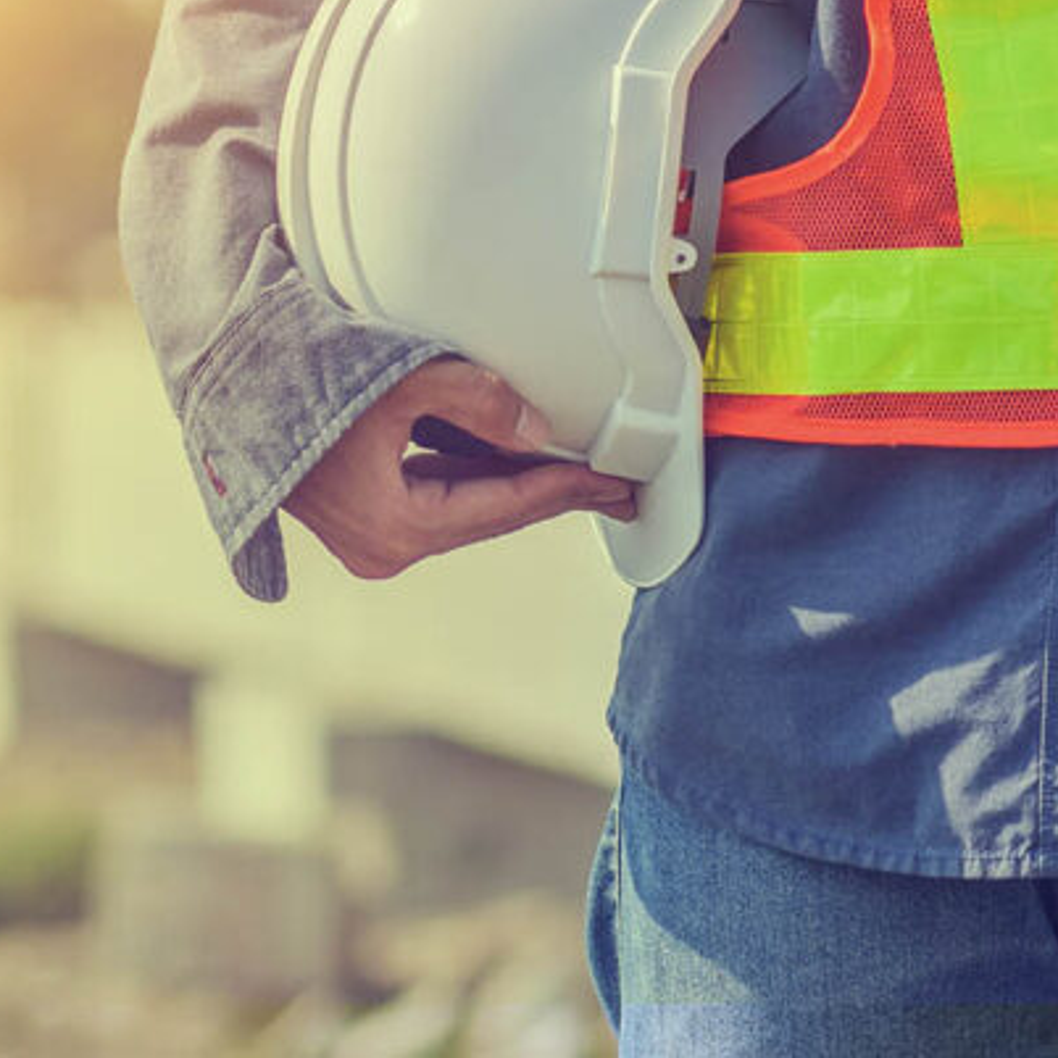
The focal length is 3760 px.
How much distance separates the camera from the shirt cuff seen at (280, 411)? I need it in m. Digits only. -> 1.40
How far back from the lens is the white hard hat seen at (548, 138)? I need it in m. Digits only. -> 1.42
Work out how far the surface at (364, 388) is from the camera's viewpoint. I need it in m. Digits only. -> 1.39
Is the surface at (743, 814) less than 2 meters from the camera? Reply YES or NO. -> YES
Camera-to-surface at (296, 309) range? I need it in m. Digits only. -> 1.41
Depth reading at the surface at (538, 472)? I need it in m. Digits only. -> 1.42
I'm wondering how far the shirt cuff seen at (280, 411) is from the white hard hat seen at (548, 138). I need it in m. Digits only. -> 0.15
